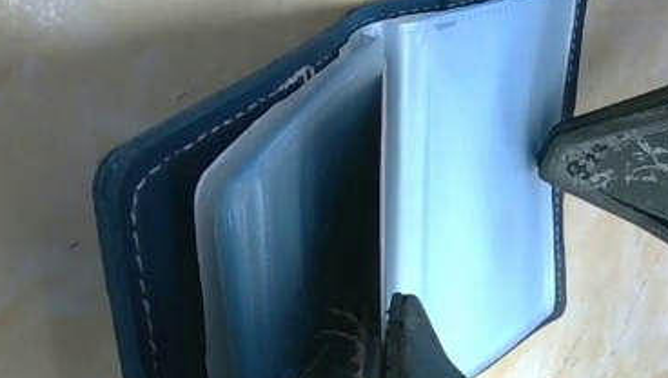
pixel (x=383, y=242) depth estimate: 0.165 m
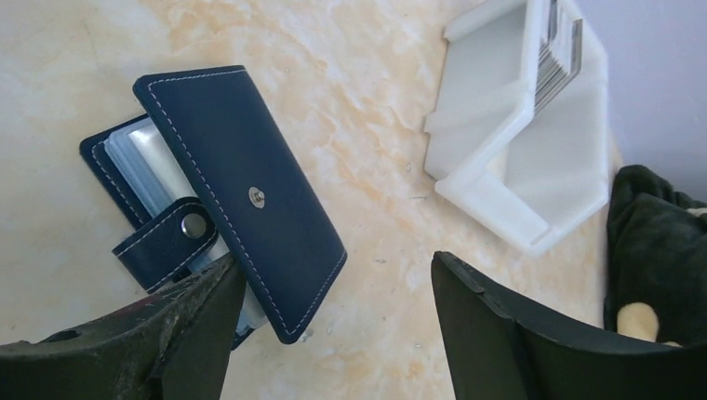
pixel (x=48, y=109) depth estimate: 0.146 m
